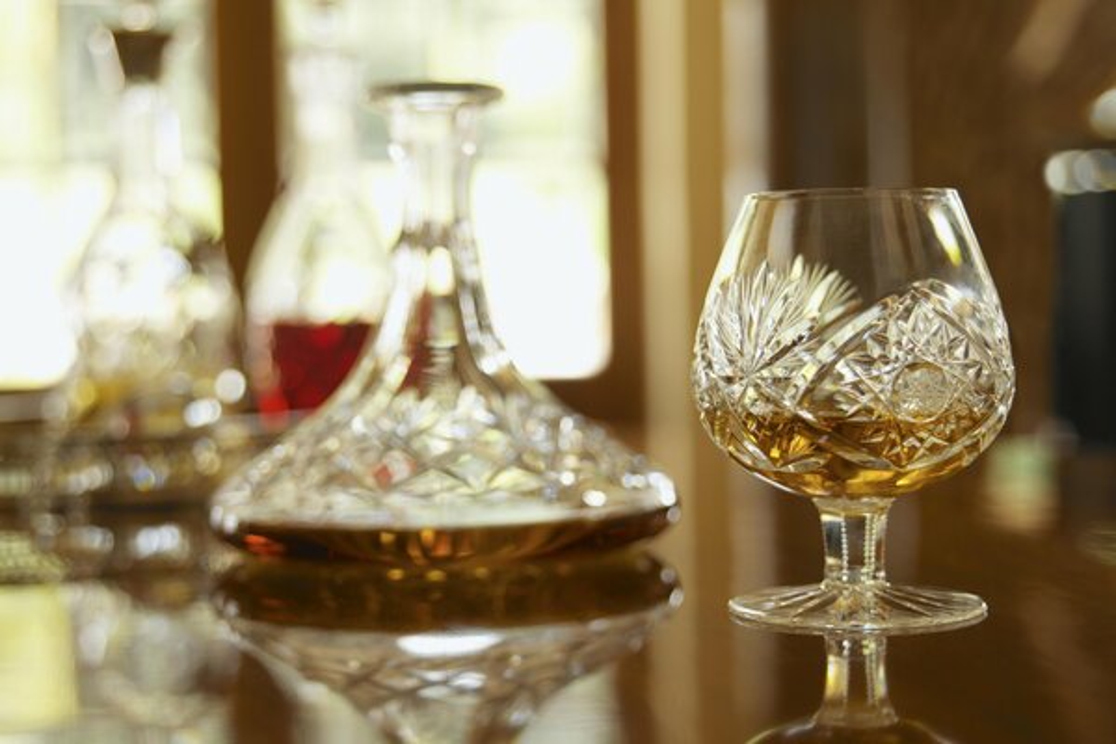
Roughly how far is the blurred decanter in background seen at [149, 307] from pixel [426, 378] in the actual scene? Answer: approximately 34 cm
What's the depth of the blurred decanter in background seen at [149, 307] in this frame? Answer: approximately 151 cm
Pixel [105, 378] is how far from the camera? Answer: approximately 148 cm
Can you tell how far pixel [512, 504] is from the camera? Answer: approximately 116 cm
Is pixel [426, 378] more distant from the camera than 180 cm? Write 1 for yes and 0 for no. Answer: 0
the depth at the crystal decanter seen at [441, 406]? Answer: approximately 120 cm
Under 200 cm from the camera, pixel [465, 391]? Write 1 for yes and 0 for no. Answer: 1
